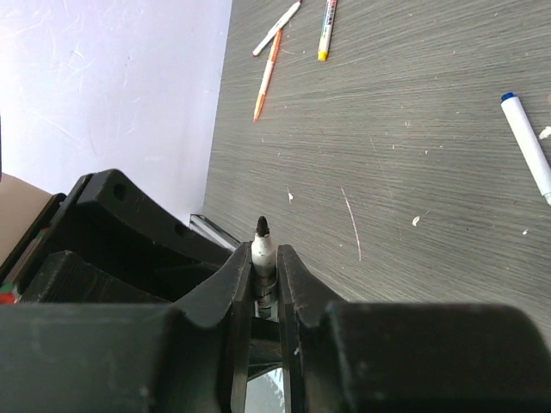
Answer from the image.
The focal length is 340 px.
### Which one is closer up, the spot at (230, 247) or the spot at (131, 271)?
spot at (131, 271)

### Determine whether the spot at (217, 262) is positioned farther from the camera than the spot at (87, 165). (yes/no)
no

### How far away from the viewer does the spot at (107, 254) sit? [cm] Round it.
14

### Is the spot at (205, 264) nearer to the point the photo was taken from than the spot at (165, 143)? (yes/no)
yes

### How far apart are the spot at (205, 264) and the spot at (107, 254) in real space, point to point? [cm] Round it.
4

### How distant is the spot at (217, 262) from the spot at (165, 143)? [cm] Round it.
62

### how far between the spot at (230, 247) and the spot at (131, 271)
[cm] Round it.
43

